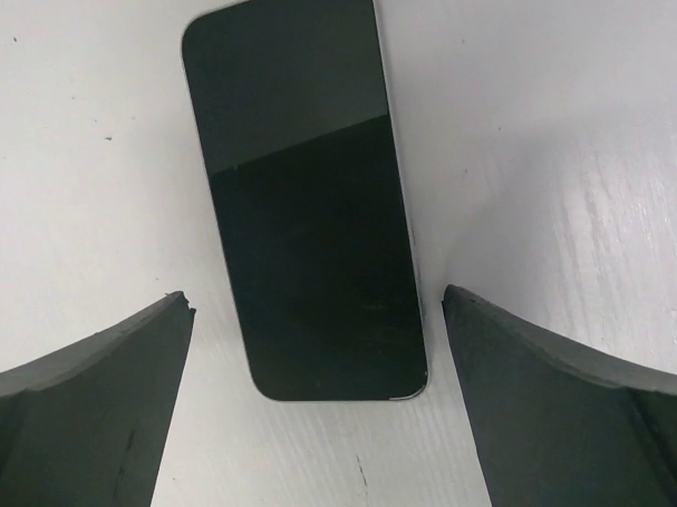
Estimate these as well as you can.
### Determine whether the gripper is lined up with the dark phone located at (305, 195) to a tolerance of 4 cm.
Yes

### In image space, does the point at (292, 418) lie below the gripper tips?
Yes.

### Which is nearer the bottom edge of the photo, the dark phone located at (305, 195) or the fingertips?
The fingertips are closer to the bottom edge than the dark phone located at (305, 195).

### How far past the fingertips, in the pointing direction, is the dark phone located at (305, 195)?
3.1 cm along the approach axis.

